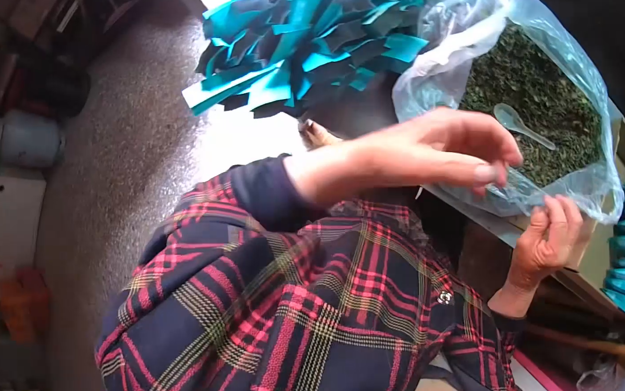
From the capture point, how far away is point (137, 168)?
1.151 metres

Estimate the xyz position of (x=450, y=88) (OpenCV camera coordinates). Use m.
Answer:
(0.191, -0.150, 0.328)

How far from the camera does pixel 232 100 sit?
35.4 centimetres

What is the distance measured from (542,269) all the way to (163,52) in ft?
5.284

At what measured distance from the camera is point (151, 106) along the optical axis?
1115 mm

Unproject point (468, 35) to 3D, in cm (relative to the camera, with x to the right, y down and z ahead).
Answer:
(14.0, -14.6, 18.9)

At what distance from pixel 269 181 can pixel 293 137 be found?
0.753m

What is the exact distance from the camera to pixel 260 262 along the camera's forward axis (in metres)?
0.165

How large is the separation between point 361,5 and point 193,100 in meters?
0.252

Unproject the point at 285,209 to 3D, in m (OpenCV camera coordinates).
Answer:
(-0.027, 0.014, 0.269)

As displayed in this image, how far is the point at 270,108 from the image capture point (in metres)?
0.321

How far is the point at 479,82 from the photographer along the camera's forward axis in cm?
31.6

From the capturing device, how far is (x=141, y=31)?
116.8cm

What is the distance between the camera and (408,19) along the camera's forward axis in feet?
1.003

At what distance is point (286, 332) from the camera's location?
120 mm
